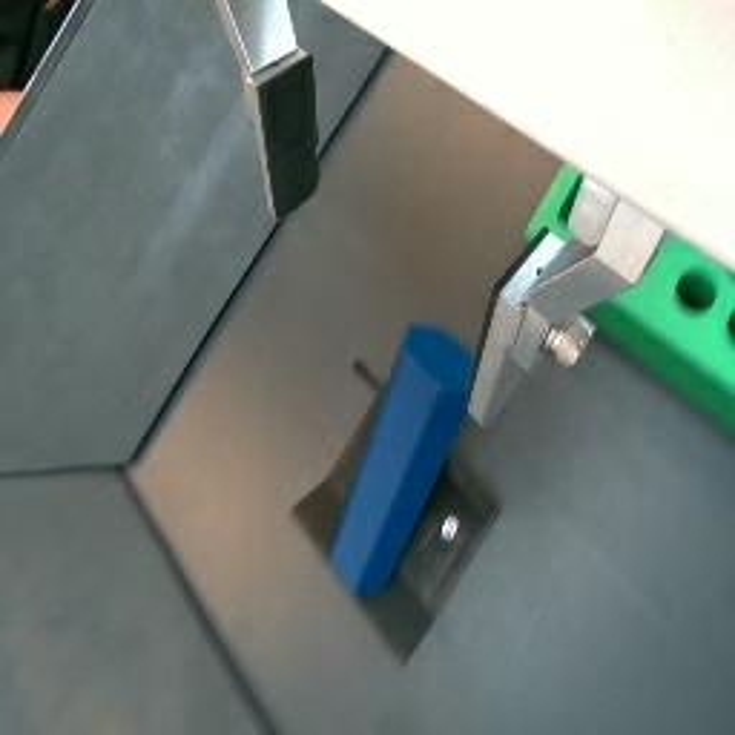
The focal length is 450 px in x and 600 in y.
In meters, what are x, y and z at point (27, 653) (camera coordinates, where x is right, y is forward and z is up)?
(-0.264, 0.353, -0.170)

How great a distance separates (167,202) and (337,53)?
19.2 cm

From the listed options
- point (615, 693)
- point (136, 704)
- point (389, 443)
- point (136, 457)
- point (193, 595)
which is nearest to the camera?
point (389, 443)

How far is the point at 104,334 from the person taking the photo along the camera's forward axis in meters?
0.424

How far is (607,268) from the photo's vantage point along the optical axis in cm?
9.5

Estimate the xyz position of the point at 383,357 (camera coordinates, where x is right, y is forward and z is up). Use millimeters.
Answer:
(21, 390, 6)

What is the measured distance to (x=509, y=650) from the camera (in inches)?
12.62

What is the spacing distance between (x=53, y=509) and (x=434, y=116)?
45.3 cm

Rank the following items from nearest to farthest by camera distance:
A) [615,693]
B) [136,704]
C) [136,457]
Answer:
[615,693] < [136,704] < [136,457]

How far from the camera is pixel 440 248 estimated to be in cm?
39.0

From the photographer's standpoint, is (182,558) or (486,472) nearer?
(486,472)

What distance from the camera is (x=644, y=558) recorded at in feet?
0.996

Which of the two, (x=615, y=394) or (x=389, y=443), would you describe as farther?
(x=615, y=394)

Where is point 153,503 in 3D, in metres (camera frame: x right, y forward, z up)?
(-0.203, 0.440, -0.101)

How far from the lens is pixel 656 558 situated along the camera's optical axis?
30.1 centimetres

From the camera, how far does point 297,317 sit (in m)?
0.424

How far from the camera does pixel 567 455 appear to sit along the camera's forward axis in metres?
0.330

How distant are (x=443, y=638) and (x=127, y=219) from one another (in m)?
0.384

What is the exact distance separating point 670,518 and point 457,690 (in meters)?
0.174

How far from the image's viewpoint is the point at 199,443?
1.429ft

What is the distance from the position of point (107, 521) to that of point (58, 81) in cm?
29.8

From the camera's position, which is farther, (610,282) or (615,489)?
(615,489)

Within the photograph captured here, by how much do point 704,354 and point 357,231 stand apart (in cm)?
27.4
